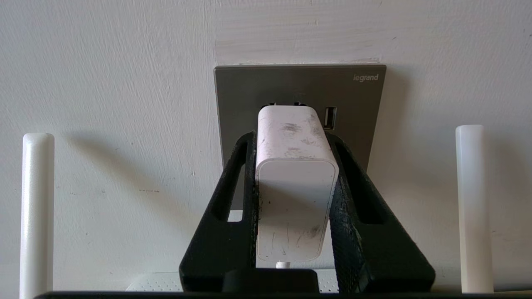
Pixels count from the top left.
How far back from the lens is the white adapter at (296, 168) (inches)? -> It's roughly 3.8in from the lens.
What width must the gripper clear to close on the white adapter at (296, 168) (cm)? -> That'd be about 2.9cm.
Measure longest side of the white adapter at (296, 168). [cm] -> Roughly 7.0cm at its longest.
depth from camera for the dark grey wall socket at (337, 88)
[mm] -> Estimated at 148mm.
